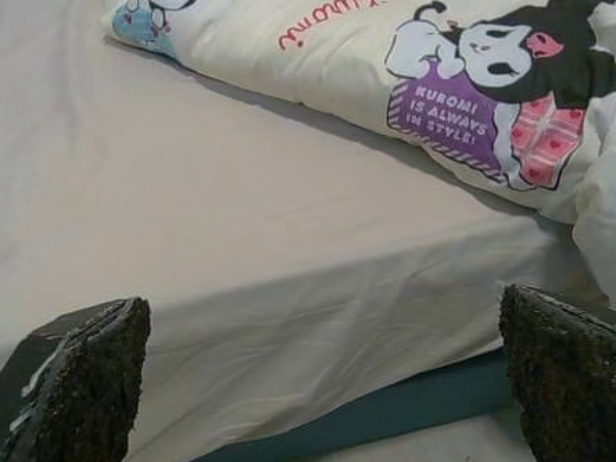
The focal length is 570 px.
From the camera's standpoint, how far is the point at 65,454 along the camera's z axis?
67 millimetres

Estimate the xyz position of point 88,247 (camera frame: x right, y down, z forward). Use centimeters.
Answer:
(-22.4, 1.7, 56.9)

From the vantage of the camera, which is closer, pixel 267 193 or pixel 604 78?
pixel 604 78

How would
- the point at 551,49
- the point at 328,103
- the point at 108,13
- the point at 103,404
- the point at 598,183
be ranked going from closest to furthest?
the point at 103,404
the point at 598,183
the point at 551,49
the point at 328,103
the point at 108,13

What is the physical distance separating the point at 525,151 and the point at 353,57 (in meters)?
0.196

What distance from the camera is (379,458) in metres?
0.847

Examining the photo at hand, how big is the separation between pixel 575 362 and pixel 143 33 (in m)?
0.783

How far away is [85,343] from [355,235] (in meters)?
0.495

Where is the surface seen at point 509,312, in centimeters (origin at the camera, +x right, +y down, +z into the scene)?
(3.7, 1.5, 10.6)

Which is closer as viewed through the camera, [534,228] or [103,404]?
[103,404]

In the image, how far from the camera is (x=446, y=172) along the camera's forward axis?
60.8cm

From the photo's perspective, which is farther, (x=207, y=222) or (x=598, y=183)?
(x=207, y=222)

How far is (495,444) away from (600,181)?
1.719 feet

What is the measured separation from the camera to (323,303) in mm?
561

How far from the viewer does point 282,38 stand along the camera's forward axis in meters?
0.647

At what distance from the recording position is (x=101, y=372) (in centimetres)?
8.0

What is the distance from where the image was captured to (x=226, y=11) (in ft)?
2.264

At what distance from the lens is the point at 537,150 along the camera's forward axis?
20.80 inches

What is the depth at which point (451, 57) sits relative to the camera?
0.565 metres

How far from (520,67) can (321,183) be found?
0.712 ft

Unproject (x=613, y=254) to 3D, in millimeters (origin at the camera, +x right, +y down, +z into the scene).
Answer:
(257, 21, 497)

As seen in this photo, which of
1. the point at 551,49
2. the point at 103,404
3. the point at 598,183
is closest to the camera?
the point at 103,404

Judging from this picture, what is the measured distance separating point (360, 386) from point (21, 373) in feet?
1.999
